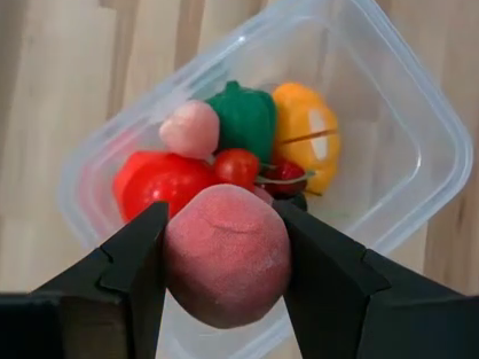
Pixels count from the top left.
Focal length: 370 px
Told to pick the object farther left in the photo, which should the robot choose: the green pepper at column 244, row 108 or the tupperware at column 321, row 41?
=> The green pepper
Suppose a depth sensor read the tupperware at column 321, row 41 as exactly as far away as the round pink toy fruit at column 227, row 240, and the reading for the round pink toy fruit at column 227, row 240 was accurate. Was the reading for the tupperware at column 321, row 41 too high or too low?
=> Too low
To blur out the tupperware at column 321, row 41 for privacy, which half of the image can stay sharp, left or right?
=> Left
